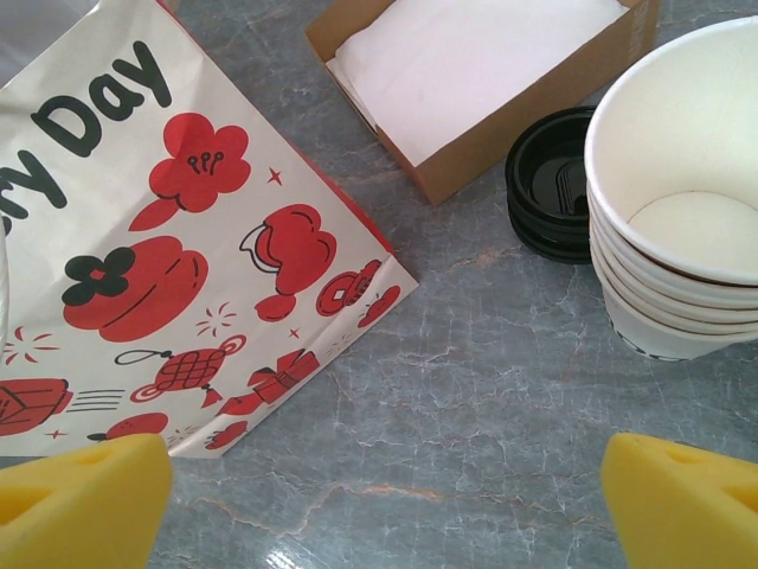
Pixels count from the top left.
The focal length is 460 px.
**Robot gripper question: is the napkin box at (604, 58) within 59 cm of the fingertips in a straight line? (Y/N)**
Y

**Destination is the bag at (193, 272). Moving the napkin box at (604, 58) there: closer to the camera or farther from the camera?**
Closer

**Would a rightward motion of the gripper carry it away from the bag at (193, 272)? (Y/N)**
Y

**Image-space vertical direction needed to move the napkin box at (604, 58) onto the bag at (193, 272): up or down?**
Down

